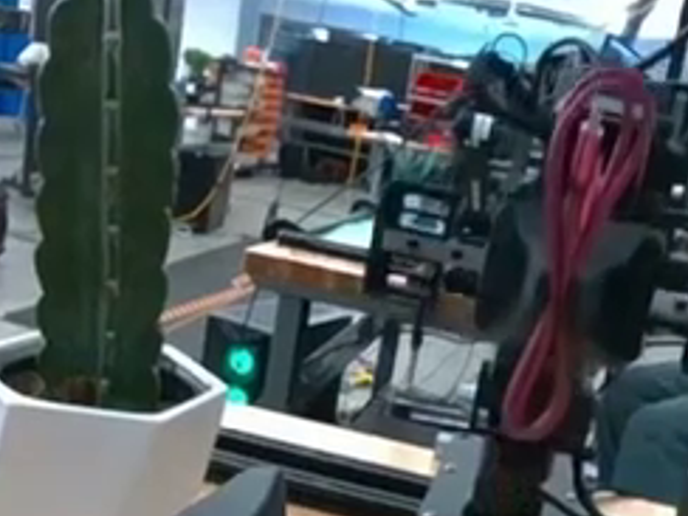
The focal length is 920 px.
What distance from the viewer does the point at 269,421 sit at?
0.856 m

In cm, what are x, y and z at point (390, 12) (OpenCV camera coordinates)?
(26.9, -132.7, 514.3)

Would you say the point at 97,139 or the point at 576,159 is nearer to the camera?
the point at 576,159

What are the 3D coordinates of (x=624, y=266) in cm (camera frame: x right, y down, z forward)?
(12.9, 0.4, 41.2)

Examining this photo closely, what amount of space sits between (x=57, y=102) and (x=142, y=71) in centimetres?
4.7

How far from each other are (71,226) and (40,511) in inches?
6.05

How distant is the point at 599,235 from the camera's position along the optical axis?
0.418m

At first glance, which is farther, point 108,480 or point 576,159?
point 108,480

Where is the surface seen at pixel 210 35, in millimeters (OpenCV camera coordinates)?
(-736, -1239, 5381)

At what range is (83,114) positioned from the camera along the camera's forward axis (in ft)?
1.613

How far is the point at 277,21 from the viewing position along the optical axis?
5.190 m

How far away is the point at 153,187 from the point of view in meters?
0.510

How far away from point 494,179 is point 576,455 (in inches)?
10.79

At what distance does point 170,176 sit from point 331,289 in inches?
48.39

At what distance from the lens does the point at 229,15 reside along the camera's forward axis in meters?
5.339

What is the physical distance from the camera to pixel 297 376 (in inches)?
82.99

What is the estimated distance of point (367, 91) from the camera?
4.939 m

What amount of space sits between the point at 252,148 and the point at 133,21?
490.4 centimetres

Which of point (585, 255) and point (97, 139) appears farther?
point (97, 139)

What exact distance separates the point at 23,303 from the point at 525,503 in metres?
3.728

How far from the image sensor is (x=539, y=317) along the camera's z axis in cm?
43.5
